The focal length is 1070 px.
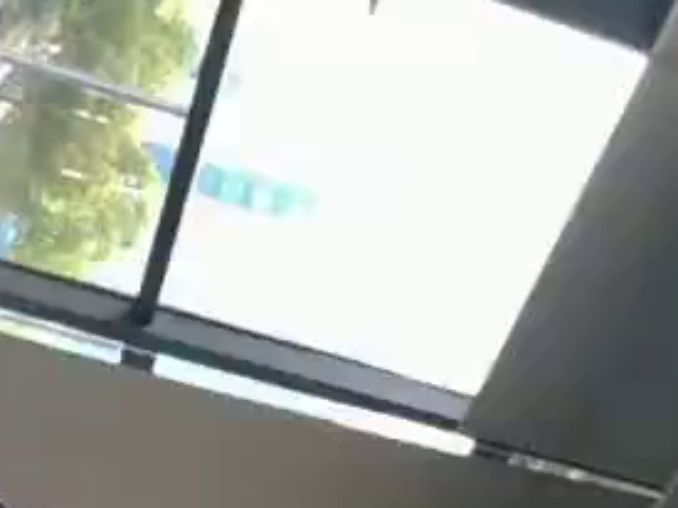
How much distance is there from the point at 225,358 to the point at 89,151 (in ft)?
2.619

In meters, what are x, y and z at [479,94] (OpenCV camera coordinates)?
(0.419, -0.471, 3.296)

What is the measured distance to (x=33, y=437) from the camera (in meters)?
3.595

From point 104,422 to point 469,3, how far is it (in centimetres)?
179.2

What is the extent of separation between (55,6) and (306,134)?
838mm

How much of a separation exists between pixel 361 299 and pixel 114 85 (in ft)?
3.453

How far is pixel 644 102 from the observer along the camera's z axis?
10.326ft

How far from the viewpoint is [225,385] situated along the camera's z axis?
3.582 metres

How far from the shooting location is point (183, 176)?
338.5 centimetres

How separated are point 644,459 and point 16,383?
2155mm

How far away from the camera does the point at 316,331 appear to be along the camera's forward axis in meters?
3.634

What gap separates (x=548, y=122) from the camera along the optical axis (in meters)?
3.325

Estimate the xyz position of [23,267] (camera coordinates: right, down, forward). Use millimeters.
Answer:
(-1055, 51, 3536)

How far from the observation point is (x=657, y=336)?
11.407 ft

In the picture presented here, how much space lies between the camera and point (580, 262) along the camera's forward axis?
11.037ft

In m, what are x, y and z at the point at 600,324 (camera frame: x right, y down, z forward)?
(0.834, 0.233, 3.453)

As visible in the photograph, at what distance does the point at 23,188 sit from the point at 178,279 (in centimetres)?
57.8

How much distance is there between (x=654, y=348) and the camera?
3.494 meters
